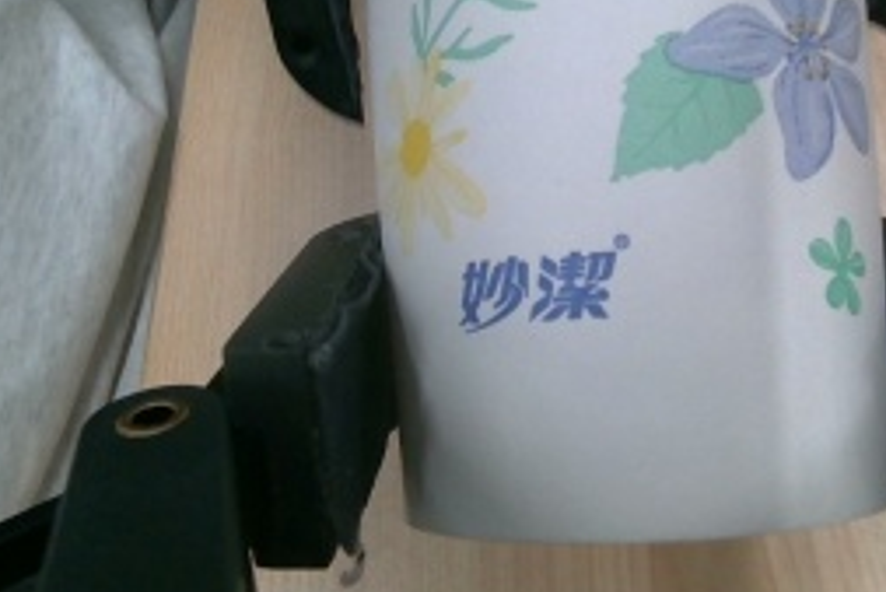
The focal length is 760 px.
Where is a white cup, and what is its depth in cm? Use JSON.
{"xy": [621, 85], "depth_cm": 6.8}
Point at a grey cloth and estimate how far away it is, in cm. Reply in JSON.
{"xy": [1, 61], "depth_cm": 19.3}
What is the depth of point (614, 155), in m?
0.07
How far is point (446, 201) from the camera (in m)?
0.07
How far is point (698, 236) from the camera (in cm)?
6.7
